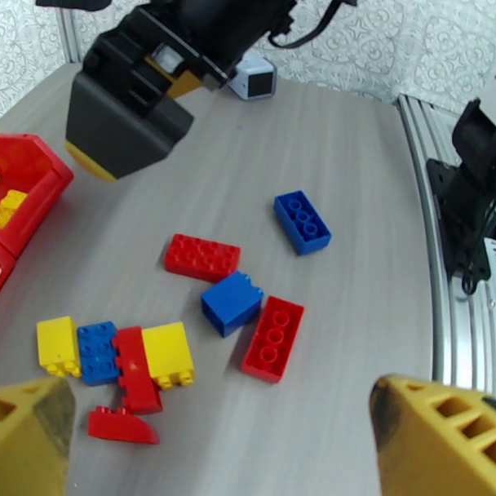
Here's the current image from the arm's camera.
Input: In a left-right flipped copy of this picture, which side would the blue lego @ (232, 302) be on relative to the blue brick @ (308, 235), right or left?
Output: Right.
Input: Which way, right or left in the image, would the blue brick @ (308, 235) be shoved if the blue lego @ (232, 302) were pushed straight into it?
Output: Right.
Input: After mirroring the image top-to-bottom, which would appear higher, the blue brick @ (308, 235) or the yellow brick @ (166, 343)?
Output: The yellow brick.
